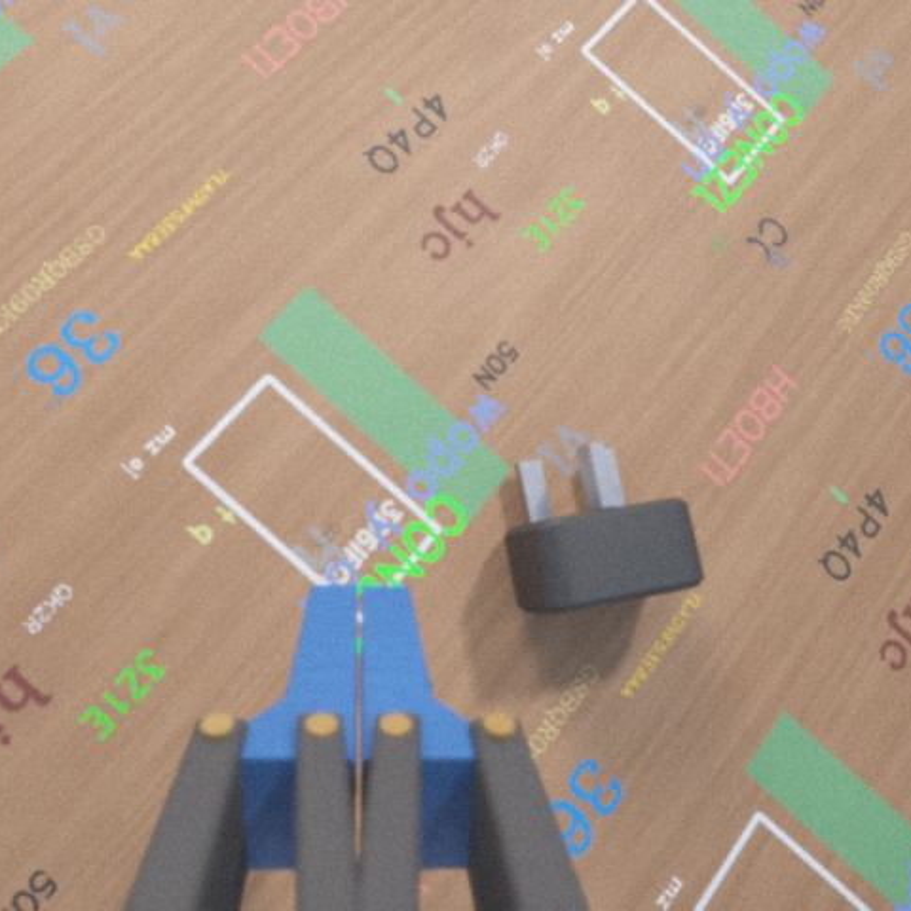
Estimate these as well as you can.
[request] Give the vertical distance between the gripper's pointing direction and the surface at (851, 809) in the hand-mounted camera view.
(1) up: 8cm (2) down: 8cm
[reply] (2) down: 8cm
[request] Which way should the end effector shift to line up with the charger, left or right?
(1) left (2) right
[reply] (2) right
[request] Which direction and how far sideways to align the fingertips with the surface at (608, 693)?
(1) left: 7cm (2) right: 7cm
[reply] (2) right: 7cm
[request] How far is the surface at (608, 693) displaced vertically from the end effector's aim, in the end effector frame?
(1) up: 5cm (2) down: 5cm
[reply] (2) down: 5cm
[request] How far in front of the tool tip does the charger sit along the tool axis, ignoring sideways offset? A rough figure will do.
[reply] 3cm.
